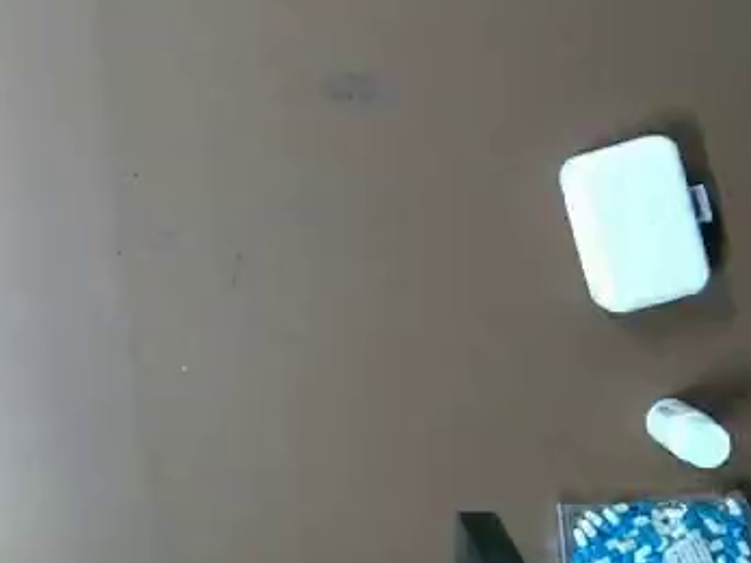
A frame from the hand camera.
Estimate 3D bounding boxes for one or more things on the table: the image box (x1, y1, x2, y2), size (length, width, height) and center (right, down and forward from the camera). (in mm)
1. white cylinder: [645, 398, 732, 470]; [32, 30, 60]; [203, 98, 591] mm
2. white plastic box: [561, 134, 710, 314]; [107, 84, 33]; [172, -40, 589] mm

